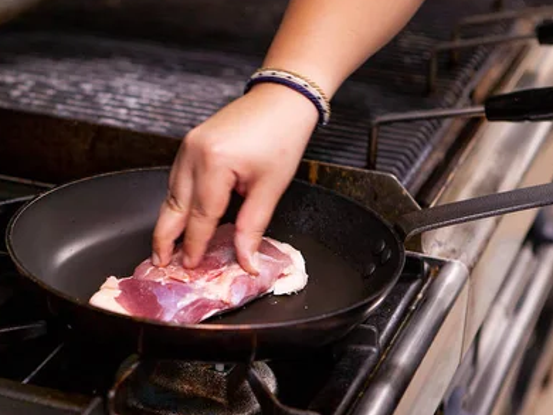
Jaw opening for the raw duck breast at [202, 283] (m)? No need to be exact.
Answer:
approx. 0.06 m
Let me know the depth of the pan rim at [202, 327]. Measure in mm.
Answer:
approx. 1075 mm
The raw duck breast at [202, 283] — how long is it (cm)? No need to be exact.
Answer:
approx. 15 cm
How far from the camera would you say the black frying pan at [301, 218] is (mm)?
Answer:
approx. 1309 mm
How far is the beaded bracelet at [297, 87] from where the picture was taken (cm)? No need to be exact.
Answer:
approx. 123 cm
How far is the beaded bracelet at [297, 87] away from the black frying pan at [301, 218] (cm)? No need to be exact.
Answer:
approx. 12 cm
